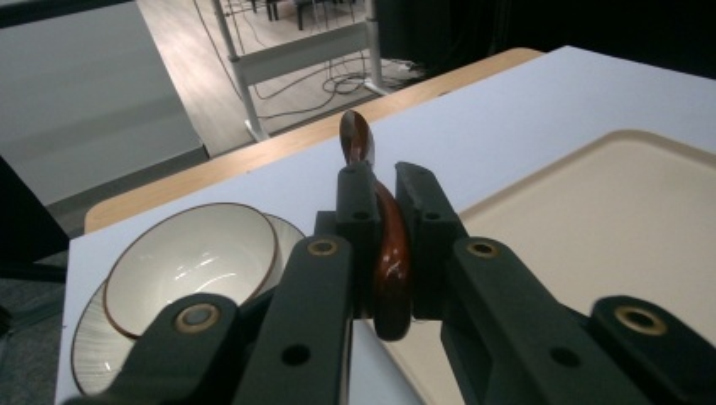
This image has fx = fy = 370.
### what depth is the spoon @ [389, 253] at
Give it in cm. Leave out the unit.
8.7

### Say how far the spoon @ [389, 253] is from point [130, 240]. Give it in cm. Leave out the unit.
38.7

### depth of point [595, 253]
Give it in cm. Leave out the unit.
29.8

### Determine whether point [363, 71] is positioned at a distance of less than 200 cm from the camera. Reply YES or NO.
NO

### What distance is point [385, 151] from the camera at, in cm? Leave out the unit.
45.9

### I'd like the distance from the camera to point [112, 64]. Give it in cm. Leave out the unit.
140.1

